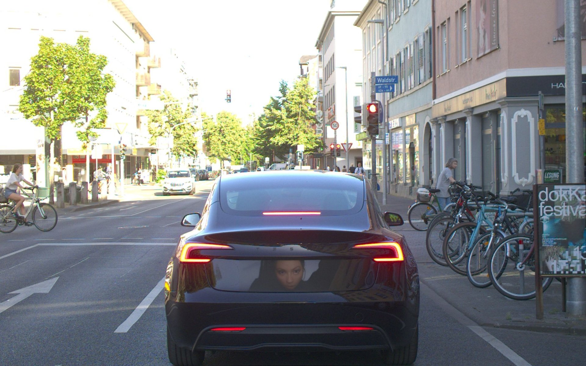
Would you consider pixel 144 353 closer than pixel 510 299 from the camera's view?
Yes

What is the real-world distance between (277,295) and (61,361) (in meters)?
2.15

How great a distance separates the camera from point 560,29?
28062 mm

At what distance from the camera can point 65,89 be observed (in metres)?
44.8

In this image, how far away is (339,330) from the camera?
6852 mm

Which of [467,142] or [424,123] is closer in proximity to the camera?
[467,142]

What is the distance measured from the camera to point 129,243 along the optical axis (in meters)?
20.0

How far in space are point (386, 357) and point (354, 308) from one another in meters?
0.64

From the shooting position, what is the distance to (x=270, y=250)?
696cm

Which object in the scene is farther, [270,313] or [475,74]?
[475,74]

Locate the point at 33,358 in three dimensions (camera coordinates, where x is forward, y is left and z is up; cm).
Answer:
(828, 204, -141)

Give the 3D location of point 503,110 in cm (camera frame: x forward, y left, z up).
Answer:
(3120, -634, 204)

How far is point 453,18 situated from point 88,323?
30.5m

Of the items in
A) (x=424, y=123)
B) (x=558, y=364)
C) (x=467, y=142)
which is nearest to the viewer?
(x=558, y=364)

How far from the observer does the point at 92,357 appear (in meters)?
8.25

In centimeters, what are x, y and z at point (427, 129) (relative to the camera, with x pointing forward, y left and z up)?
(4528, -589, 215)

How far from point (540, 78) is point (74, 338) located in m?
21.2

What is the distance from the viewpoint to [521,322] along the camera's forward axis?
984cm

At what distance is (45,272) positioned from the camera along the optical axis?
1521cm

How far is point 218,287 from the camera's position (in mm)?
6911

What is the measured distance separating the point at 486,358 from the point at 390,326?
1.60 metres

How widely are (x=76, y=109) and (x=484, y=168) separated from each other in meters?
19.7

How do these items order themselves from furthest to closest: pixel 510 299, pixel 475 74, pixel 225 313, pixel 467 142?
pixel 467 142, pixel 475 74, pixel 510 299, pixel 225 313
